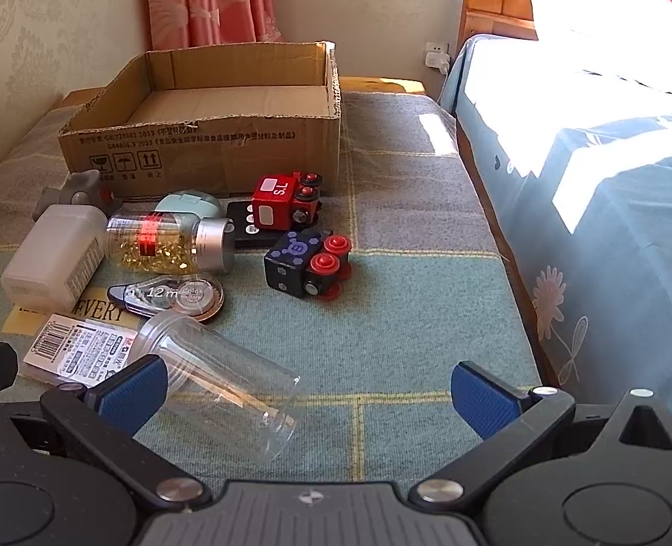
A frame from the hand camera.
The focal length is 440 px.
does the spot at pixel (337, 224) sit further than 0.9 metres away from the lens nope
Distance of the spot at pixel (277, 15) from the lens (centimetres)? approx. 135.8 centimetres
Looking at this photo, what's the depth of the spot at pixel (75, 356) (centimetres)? approx. 24.8 centimetres
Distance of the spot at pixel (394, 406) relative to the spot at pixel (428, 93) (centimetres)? approx. 159.8 centimetres
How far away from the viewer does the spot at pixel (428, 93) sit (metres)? approx. 1.608 metres
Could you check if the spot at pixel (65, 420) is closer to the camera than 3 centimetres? nope
